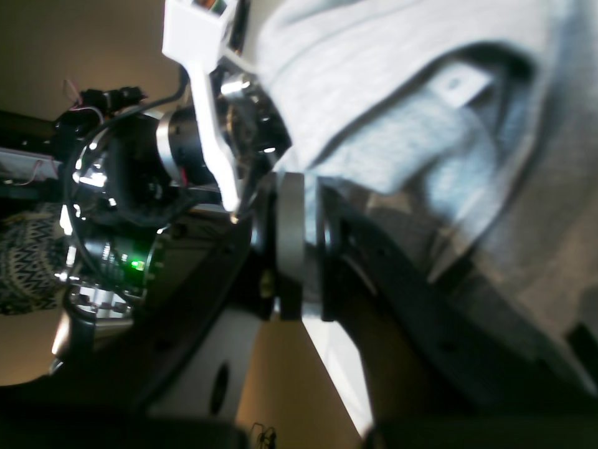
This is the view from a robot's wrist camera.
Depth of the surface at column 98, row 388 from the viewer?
Roughly 1.9 inches.
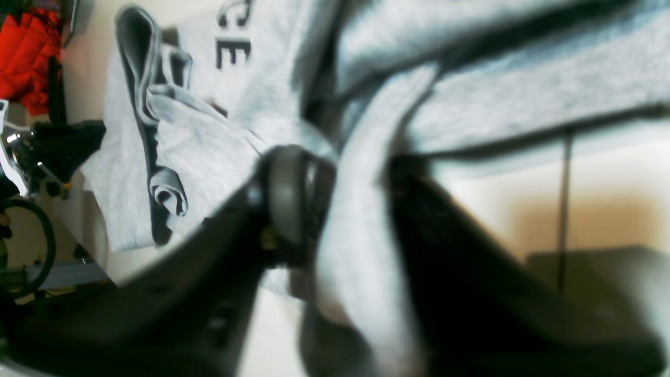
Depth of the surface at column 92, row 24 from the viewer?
Roughly 16.7 inches.
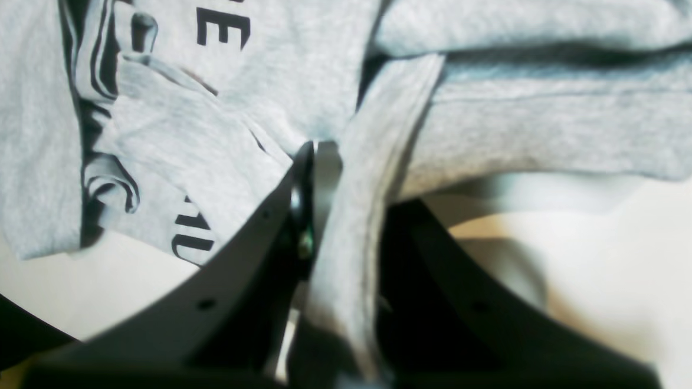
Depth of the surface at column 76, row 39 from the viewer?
Roughly 7.0 inches.
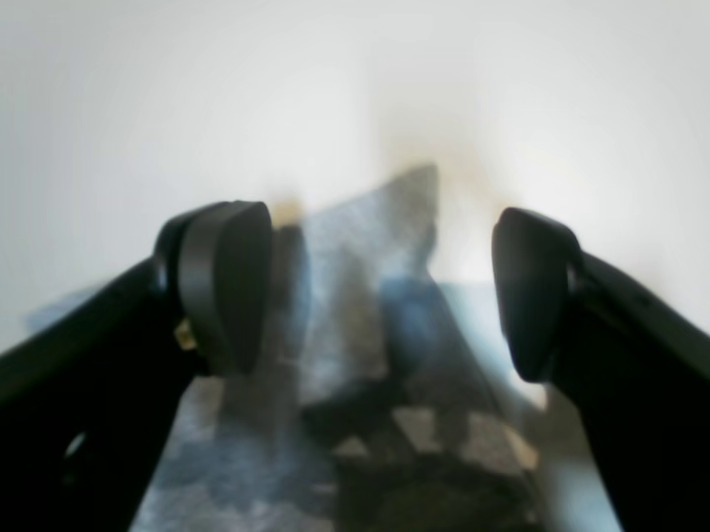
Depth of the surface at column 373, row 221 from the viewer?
Roughly 5.6 inches.
